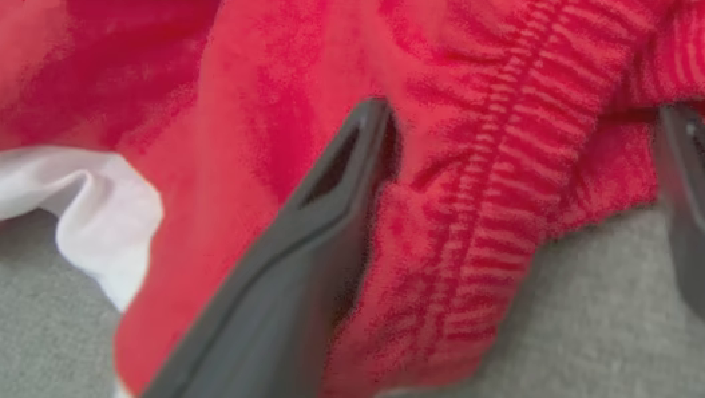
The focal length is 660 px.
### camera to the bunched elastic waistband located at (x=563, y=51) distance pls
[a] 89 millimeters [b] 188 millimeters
a

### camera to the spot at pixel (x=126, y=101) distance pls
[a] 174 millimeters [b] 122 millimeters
a

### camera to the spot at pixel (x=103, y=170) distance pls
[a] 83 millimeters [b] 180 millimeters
b

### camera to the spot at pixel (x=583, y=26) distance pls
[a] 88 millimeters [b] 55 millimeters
a

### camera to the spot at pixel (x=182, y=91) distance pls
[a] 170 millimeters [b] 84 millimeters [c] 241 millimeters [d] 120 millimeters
a

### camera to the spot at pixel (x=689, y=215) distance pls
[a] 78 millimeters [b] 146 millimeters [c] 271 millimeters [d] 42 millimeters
a

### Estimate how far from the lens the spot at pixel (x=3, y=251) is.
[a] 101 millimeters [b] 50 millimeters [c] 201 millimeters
c

